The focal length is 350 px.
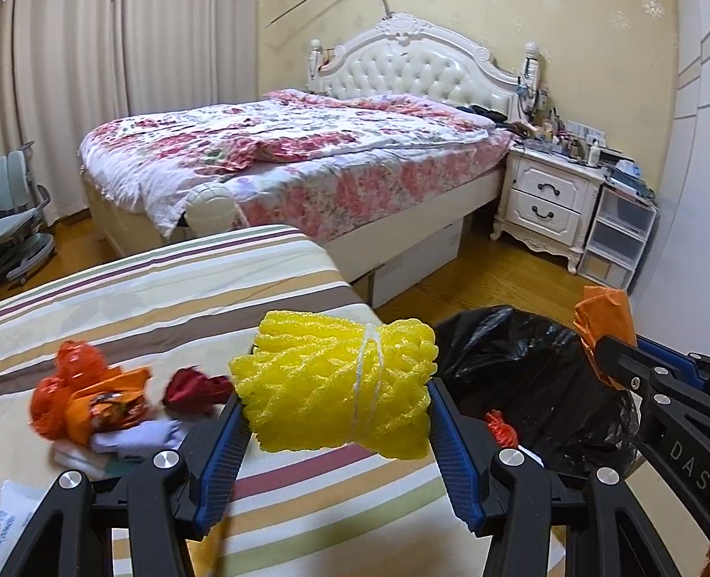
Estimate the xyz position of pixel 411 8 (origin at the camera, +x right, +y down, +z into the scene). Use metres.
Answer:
(0.433, -2.008, 1.885)

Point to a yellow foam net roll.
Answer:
(339, 385)

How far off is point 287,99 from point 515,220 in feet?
5.64

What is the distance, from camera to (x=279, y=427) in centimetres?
9.7

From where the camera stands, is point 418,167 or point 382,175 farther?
point 418,167

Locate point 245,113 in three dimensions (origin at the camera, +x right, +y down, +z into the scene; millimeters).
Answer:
(-606, -1006, 1741)

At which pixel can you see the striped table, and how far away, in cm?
[48,331], 24.1 cm

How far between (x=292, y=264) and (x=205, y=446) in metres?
0.29

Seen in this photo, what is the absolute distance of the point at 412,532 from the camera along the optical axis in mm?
142

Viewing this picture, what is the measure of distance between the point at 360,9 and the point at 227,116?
1.57 meters

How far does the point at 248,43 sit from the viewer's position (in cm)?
252.9

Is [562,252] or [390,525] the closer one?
[390,525]

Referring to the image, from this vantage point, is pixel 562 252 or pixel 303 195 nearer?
pixel 303 195

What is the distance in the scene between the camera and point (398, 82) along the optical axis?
215.8 centimetres

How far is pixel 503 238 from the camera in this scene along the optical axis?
6.209 ft

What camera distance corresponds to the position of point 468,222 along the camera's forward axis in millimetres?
1827

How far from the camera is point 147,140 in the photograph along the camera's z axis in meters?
1.05

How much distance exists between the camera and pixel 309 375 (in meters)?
0.10

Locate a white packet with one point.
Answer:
[0,541]

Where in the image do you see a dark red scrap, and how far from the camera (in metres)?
(196,391), 0.168 metres

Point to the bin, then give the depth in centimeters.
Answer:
[521,371], 39.4 centimeters

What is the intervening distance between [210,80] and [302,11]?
1.06m
